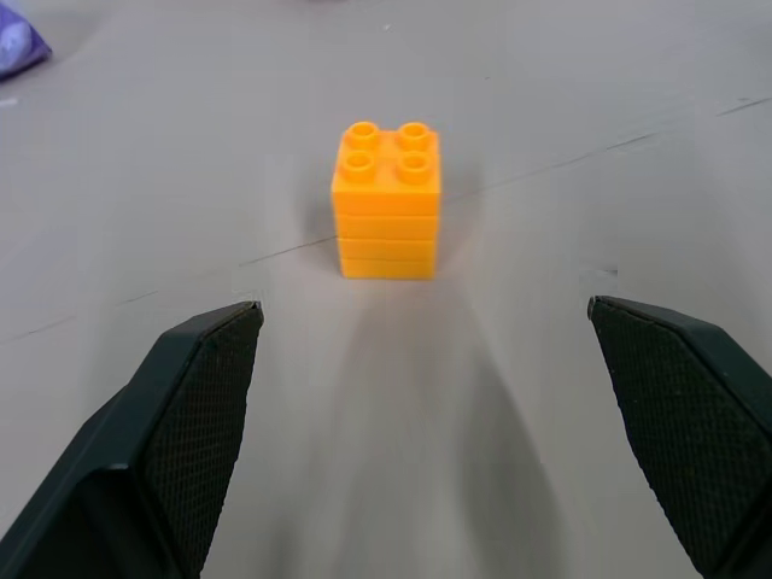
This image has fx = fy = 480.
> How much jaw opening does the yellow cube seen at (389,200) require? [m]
I'd say 0.032 metres.
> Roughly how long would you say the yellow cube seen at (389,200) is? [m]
Around 0.050 metres, longest side.
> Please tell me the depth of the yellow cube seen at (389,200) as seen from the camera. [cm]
14.1 centimetres, roughly.
